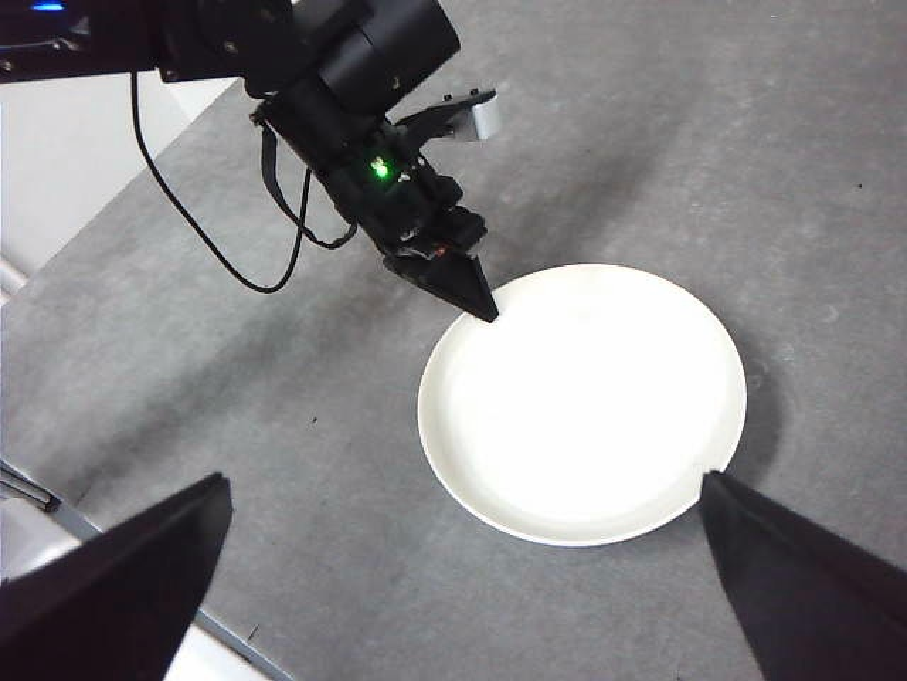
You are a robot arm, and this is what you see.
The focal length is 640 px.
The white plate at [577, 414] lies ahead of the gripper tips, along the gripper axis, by 11.3 inches.
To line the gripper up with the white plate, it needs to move 3.0 inches to the right.
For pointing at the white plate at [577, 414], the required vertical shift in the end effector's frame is down.
